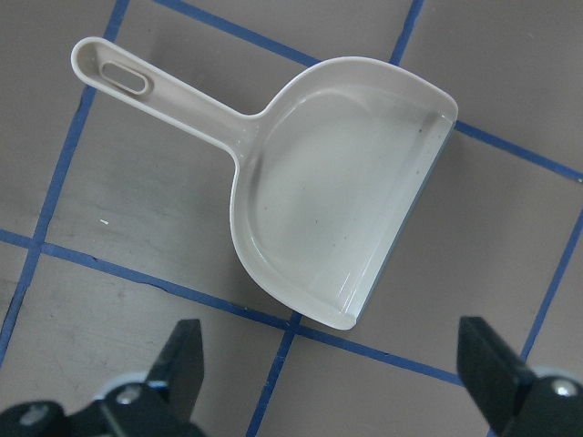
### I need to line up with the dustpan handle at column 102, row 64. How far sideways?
150 millimetres left

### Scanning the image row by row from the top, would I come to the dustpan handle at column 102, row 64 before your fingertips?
yes

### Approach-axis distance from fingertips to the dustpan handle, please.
156 millimetres

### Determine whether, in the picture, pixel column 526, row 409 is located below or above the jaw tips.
below

